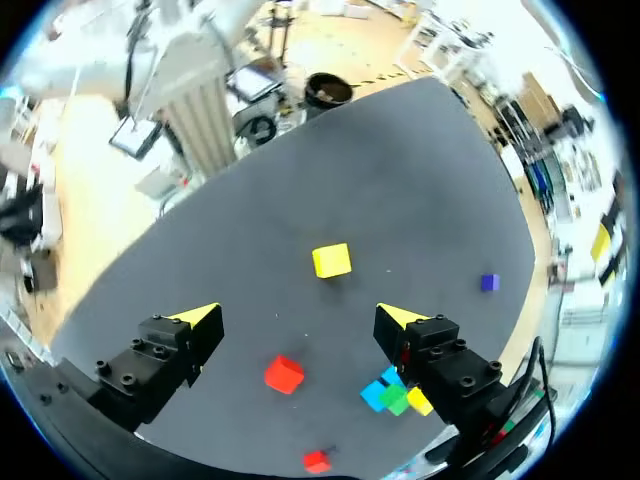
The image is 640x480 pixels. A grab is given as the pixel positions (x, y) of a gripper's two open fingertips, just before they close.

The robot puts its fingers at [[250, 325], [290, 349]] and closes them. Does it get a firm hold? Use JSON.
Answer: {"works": false, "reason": "slips"}

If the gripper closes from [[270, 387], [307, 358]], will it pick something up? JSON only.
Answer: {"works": true}

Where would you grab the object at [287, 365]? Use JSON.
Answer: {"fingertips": [[258, 370], [307, 369]]}

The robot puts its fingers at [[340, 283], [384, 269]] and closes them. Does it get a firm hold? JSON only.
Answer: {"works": false, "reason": "slips"}

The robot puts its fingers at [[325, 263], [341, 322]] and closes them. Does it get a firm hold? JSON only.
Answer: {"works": false, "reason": "finger_hits_object"}

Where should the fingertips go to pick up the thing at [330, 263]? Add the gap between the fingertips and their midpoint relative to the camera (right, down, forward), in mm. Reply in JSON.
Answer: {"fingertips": [[305, 266], [350, 257]], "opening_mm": 52, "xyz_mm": [24, 31, 230]}

